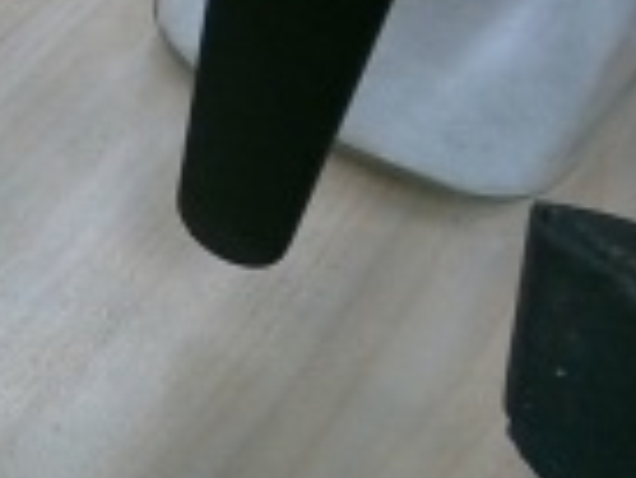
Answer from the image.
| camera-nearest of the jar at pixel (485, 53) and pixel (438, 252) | jar at pixel (485, 53) |
